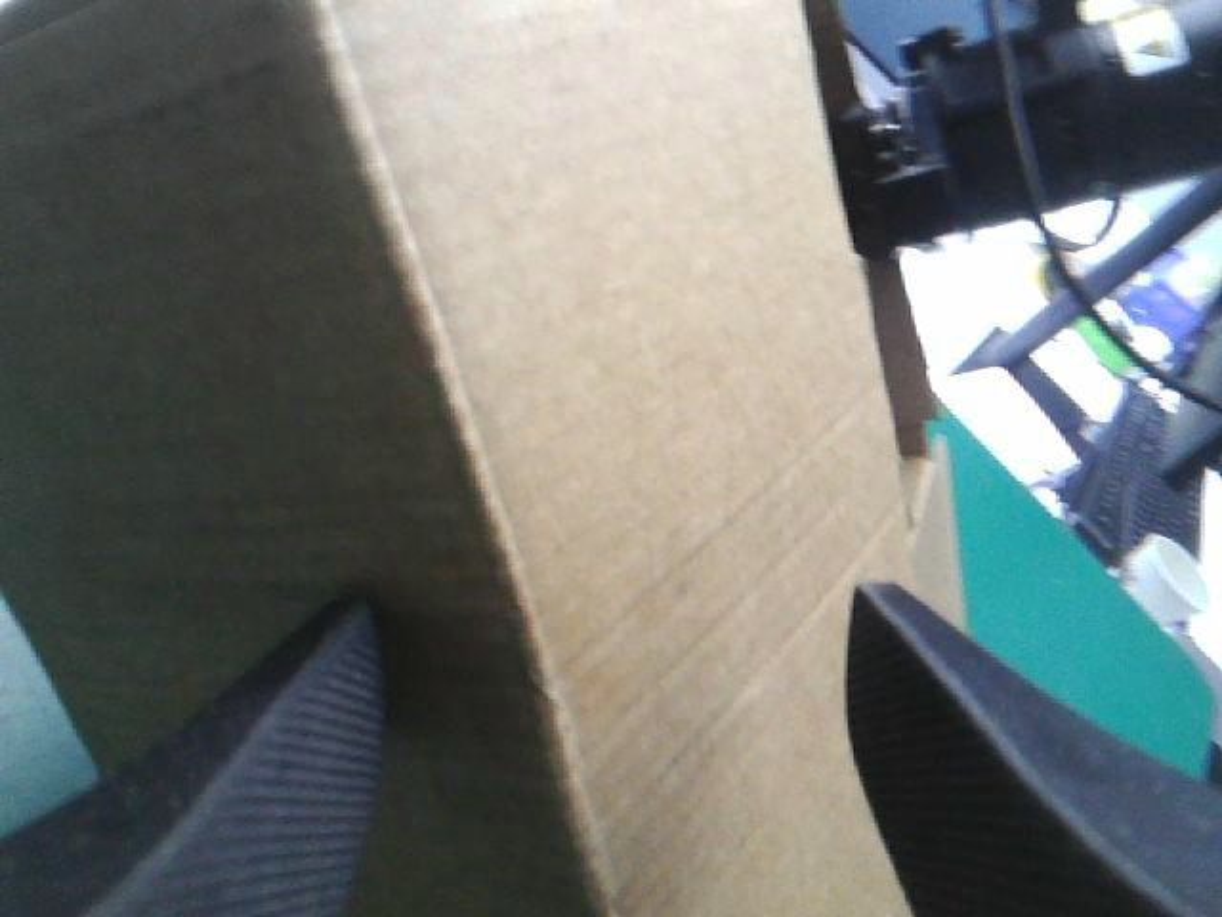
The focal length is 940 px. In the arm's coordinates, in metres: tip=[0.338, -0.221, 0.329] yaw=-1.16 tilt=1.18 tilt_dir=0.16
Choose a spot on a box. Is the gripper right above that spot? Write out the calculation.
Box: pixel (451, 310)
Where the gripper would land: (604, 668)
Offset right in the picture ≈ -0.036 m
Offset up in the picture ≈ 0.021 m
Picture right, in the arm's axes = (cos(yaw), sin(yaw)) = (cos(-1.16), sin(-1.16)) = (0.399, -0.917)
Picture up, in the arm's axes = (-sin(yaw), cos(yaw)) = (0.917, 0.399)
Move = offset right × picture right + offset up × picture up = -0.036 × (0.399, -0.917) + 0.021 × (0.917, 0.399) = (0.005, 0.041) m
Target = tip + move = (0.338, -0.221) + (0.005, 0.041) = (0.343, -0.180) m
Distance to move = √(0.005² + 0.041²) = 0.041 m
Lined up (within 0.02 m)? 0.041 ≥ 0.02, so no
